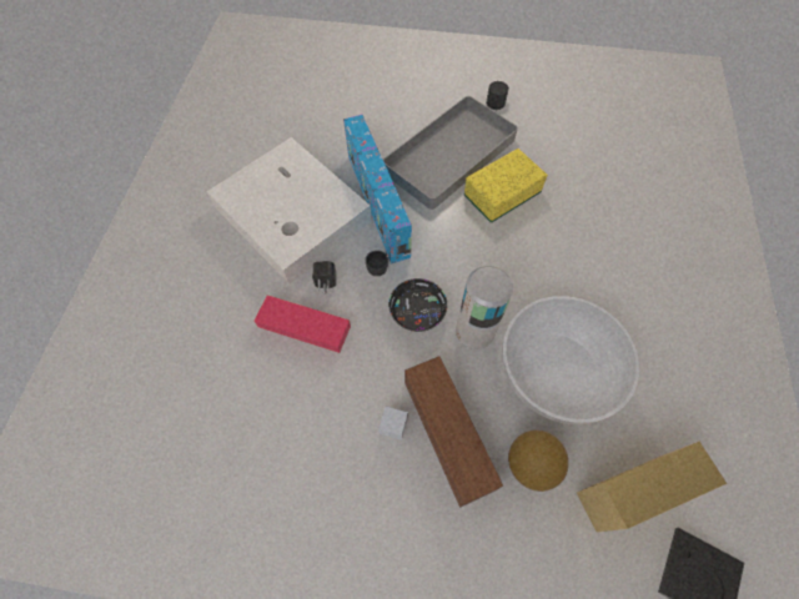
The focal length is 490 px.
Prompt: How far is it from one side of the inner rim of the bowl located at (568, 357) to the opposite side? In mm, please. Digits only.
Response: 155

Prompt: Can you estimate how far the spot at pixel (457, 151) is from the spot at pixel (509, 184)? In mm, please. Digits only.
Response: 130

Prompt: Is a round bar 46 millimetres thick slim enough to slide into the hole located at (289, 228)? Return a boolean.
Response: false

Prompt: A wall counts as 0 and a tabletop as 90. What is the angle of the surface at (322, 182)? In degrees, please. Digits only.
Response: 90

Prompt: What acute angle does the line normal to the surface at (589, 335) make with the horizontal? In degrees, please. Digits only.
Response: 47

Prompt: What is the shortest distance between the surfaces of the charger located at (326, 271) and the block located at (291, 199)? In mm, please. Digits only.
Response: 15

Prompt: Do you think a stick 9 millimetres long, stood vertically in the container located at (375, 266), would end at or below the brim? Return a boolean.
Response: true

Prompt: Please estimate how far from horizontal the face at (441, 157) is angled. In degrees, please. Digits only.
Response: 0

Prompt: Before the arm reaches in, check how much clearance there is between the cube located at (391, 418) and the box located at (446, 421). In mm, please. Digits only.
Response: 14

